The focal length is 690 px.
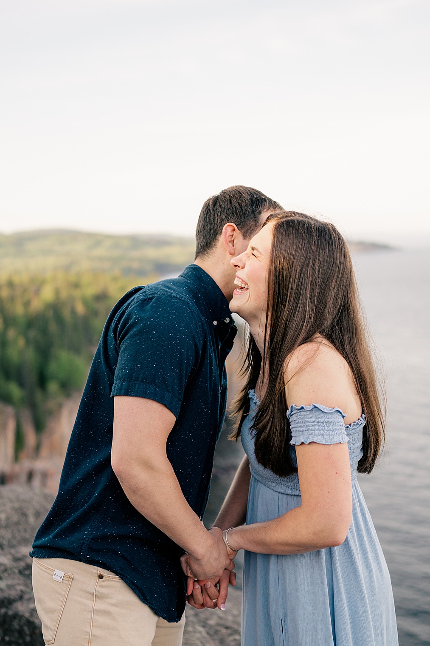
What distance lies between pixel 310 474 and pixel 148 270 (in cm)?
7678

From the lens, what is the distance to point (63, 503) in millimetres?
2419

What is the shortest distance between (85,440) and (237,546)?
67cm

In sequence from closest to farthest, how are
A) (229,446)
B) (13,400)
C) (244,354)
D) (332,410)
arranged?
(332,410) < (244,354) < (13,400) < (229,446)

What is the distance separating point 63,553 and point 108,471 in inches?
12.8

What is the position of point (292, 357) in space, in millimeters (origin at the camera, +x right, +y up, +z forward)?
(254, -112, 2251)

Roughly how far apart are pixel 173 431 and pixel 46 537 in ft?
1.93

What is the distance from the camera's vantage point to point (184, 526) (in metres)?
2.27

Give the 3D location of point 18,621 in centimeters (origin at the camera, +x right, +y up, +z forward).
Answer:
(-126, -192, 440)

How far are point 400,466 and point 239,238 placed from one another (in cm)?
3588

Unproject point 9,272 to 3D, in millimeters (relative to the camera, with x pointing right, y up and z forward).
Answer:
(-16704, 4066, 55956)

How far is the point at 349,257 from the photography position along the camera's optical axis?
94.4 inches

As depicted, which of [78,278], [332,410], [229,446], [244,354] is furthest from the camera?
[78,278]

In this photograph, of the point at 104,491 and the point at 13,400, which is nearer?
the point at 104,491

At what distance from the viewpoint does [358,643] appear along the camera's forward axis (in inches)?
92.5

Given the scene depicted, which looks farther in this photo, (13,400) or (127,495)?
(13,400)

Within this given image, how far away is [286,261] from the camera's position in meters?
2.32

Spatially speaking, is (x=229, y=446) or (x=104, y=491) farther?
(x=229, y=446)

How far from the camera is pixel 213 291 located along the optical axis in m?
2.58

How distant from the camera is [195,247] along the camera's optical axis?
2.78 meters

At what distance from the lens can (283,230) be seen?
2347mm

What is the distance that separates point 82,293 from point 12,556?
4662 centimetres

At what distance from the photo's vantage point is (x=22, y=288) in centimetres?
4588
